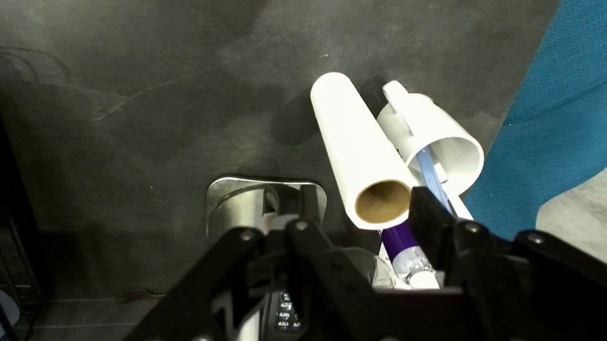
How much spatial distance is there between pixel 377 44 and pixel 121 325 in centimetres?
55.1

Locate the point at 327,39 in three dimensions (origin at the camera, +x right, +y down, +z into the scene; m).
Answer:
(0.026, -0.143, 0.376)

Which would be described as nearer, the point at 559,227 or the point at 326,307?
the point at 326,307

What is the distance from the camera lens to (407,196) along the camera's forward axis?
9.74 inches

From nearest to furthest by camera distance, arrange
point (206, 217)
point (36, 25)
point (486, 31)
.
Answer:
point (36, 25)
point (486, 31)
point (206, 217)

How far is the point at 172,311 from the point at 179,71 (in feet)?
1.120

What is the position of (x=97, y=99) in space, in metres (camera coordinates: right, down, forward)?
(-0.227, -0.079, 0.383)

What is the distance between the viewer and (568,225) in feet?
4.027

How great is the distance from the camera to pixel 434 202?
146 millimetres

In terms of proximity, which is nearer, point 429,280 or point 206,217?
point 429,280

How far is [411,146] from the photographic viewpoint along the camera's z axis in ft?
1.166

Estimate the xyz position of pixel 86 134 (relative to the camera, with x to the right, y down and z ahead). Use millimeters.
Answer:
(-253, -43, 405)

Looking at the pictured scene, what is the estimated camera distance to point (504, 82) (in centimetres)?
43.1

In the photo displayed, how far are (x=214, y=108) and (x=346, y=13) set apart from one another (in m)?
0.180

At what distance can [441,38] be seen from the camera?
391 mm

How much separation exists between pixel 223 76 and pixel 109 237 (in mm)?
297

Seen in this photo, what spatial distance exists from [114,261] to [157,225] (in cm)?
10.1

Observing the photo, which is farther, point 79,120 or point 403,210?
point 79,120

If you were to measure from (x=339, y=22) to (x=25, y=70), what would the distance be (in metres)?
0.329

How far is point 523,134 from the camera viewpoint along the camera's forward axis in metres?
1.068

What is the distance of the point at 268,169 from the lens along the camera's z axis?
46.2 cm

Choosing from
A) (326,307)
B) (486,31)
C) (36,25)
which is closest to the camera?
(326,307)

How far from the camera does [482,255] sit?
3.97 inches
